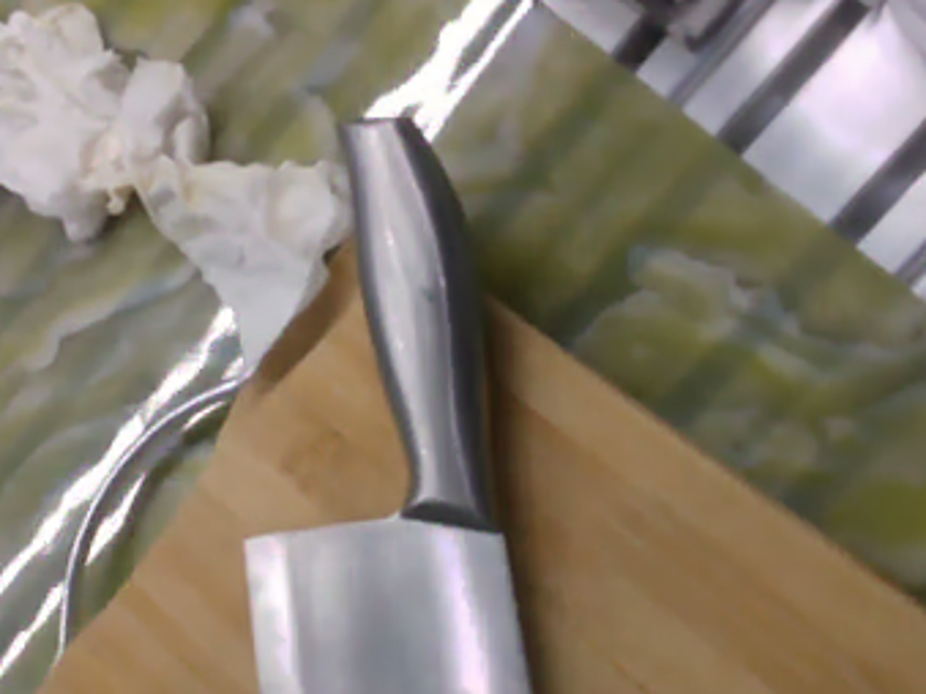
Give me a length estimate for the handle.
I'd guess 11.4 cm.
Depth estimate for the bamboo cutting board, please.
30.8 cm from the camera.
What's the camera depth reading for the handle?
I'd say 33.5 cm.
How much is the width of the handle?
Approximately 3.0 cm.
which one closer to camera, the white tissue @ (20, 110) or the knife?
The knife is closer to the camera.
